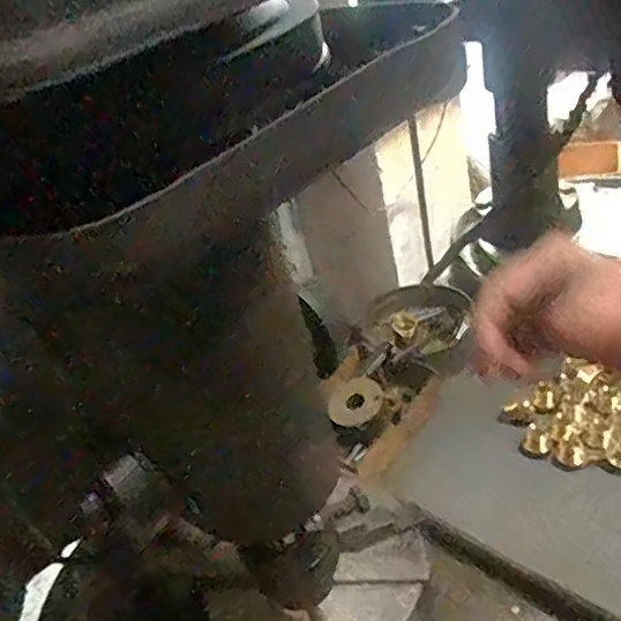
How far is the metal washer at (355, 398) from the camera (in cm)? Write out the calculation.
Edge pixels: (327, 402), (382, 402)
Real span ≈ 6.2 cm
Apparent span = 382 - 327 = 55 px
Focal length ≈ 650 px
Depth = focal length · real span / apparent span = 650 · 6.2 / 55 = 73.3 cm
